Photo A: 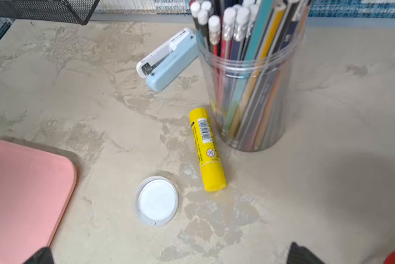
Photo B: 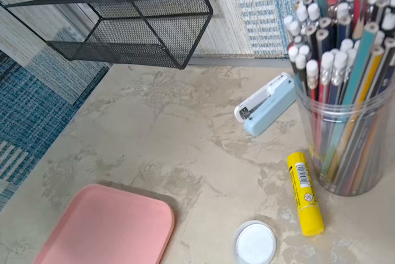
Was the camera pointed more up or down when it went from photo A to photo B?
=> up
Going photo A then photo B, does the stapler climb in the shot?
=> no
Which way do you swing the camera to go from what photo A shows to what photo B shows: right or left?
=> left
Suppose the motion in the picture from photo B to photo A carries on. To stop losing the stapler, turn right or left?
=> left
